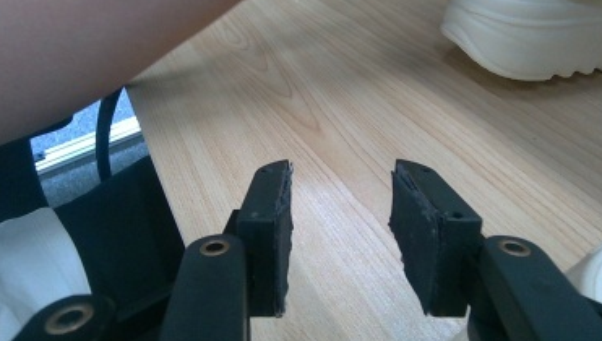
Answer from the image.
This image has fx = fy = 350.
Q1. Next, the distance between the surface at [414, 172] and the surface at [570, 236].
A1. approx. 128 millimeters

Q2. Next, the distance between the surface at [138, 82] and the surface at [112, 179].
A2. approx. 91 millimeters

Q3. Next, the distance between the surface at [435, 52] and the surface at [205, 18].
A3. approx. 173 millimeters

